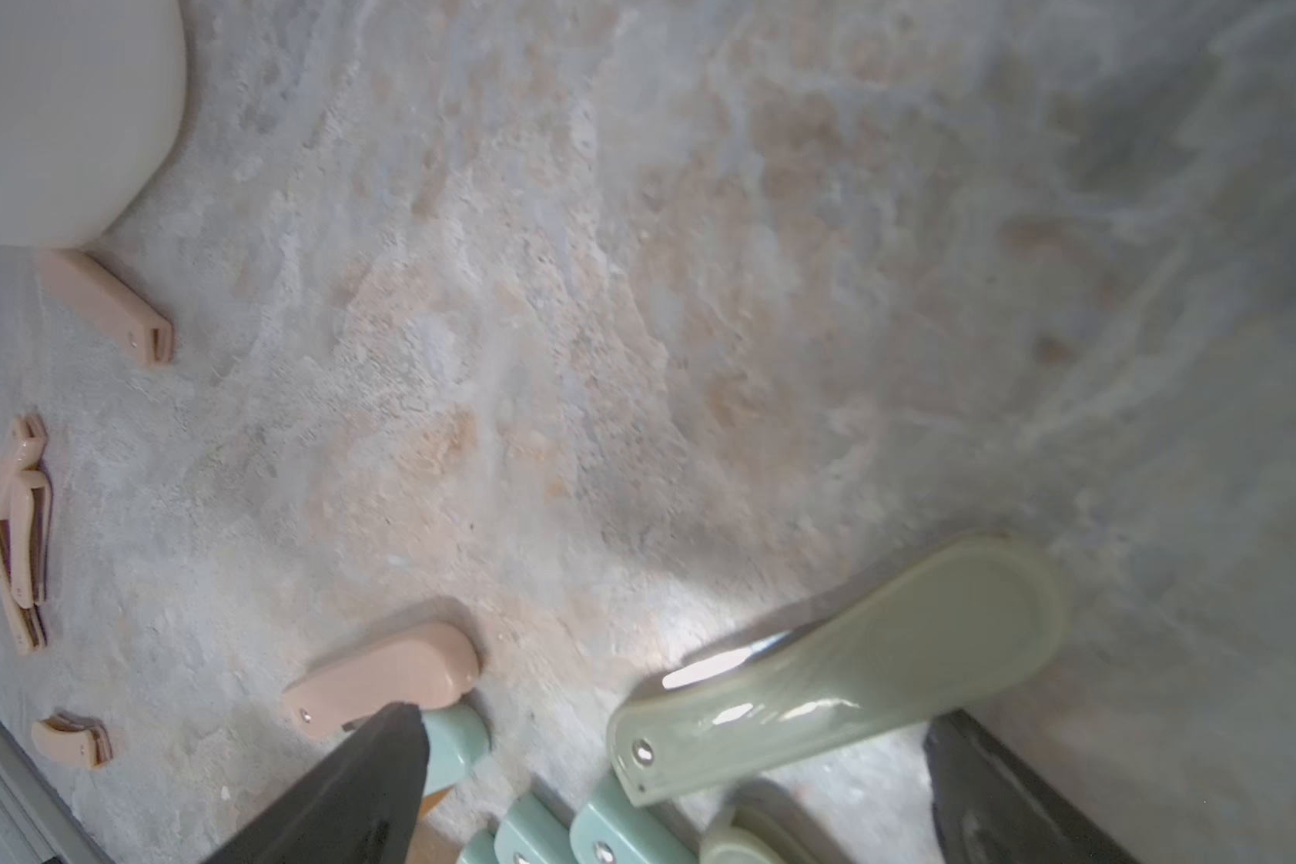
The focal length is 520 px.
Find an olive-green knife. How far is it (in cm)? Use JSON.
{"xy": [956, 629], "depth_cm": 9.1}
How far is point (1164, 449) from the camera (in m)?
0.078
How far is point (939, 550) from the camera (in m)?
0.092
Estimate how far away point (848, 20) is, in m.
0.089
